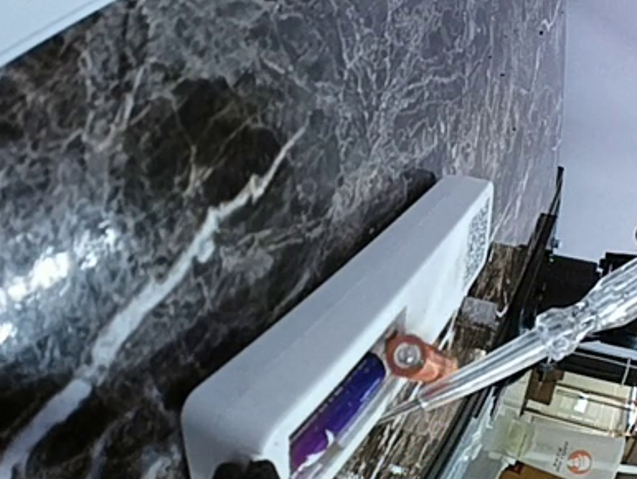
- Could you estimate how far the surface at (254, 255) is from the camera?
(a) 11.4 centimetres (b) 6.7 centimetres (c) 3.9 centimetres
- a
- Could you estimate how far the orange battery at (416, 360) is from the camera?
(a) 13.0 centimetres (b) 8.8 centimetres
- a
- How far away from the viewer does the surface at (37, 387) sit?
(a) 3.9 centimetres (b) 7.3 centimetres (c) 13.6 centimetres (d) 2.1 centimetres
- b
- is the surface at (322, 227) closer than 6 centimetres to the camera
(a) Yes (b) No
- b
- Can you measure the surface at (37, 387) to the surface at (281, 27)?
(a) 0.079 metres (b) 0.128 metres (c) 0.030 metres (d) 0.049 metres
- a
